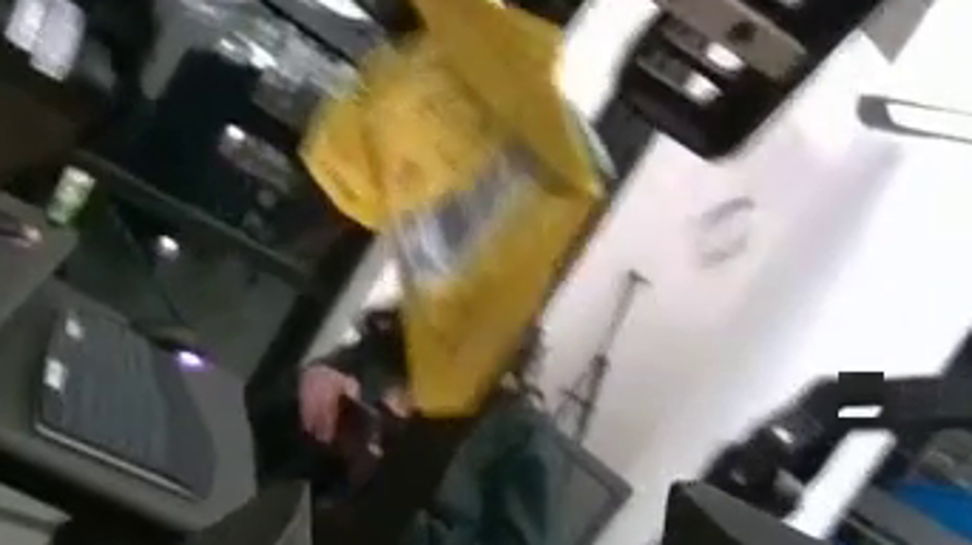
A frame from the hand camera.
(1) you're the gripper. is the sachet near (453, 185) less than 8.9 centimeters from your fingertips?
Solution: Yes
